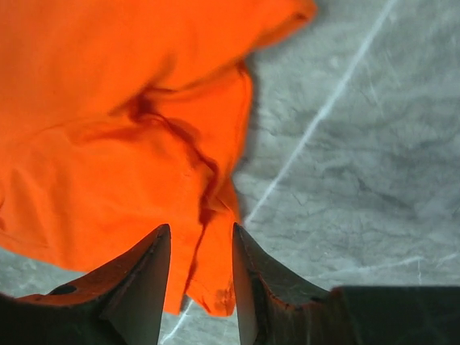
Determine if the end effector, advanced 100 millimeters along its pointing direction, would still be short of the orange fabric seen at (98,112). Return JSON.

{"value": false}

How big is the sideways gap from the hand to the orange fabric, and which way (millimetres)? Return JSON. Count right as positive.

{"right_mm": -58}

